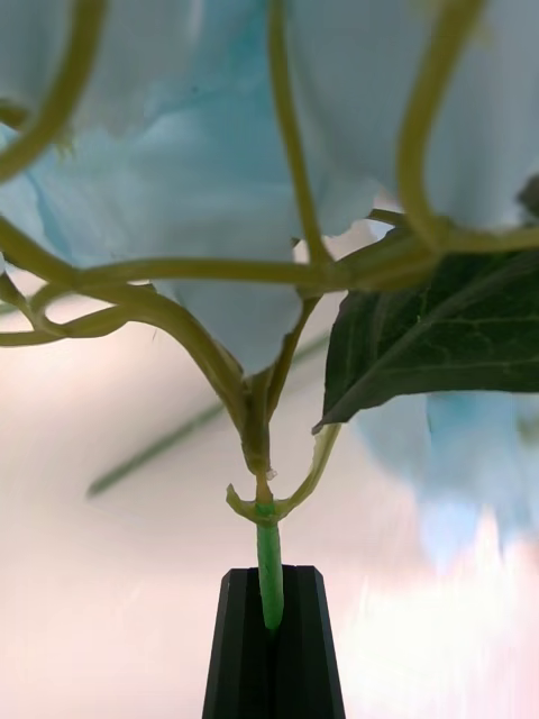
farther one between the point at [395, 400] and the point at [81, 384]: The point at [81, 384].
viewer distance to the point at [399, 673]: 8.4 inches.
distance from camera to the point at [172, 575]: 9.3 inches.
viewer distance to the point at [377, 413]: 8.7 inches.
range to the point at [190, 537]: 9.3 inches.
the point at [361, 629] range from camera: 8.6 inches.
